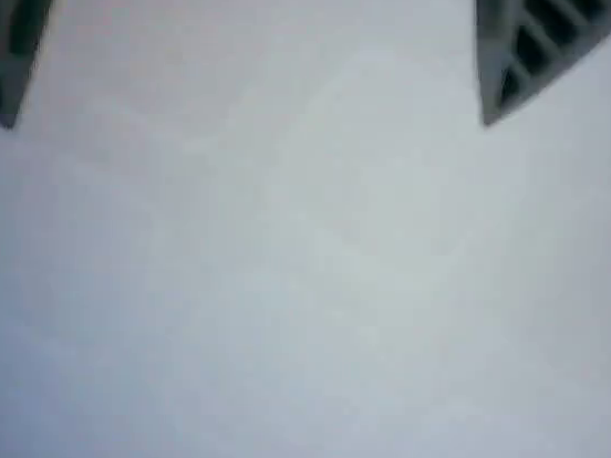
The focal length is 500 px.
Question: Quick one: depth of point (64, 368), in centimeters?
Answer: 24.5 cm

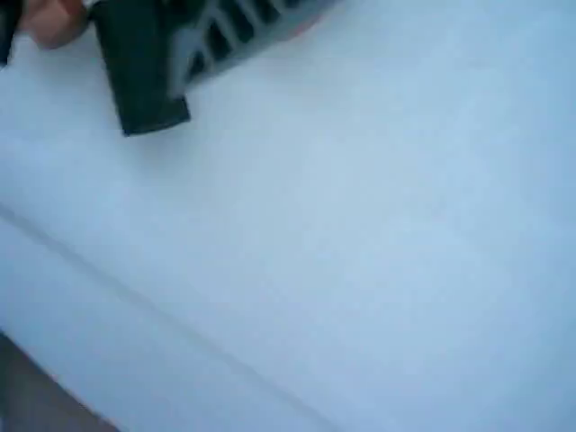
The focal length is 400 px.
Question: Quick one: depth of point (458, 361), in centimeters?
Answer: 24.4 cm

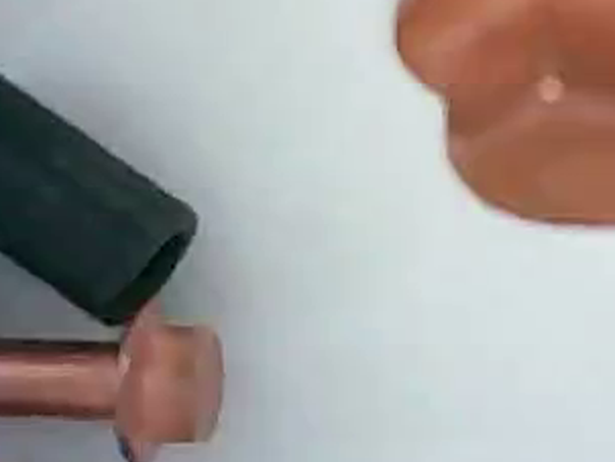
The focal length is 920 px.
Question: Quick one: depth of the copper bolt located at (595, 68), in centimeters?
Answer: 7.5 cm

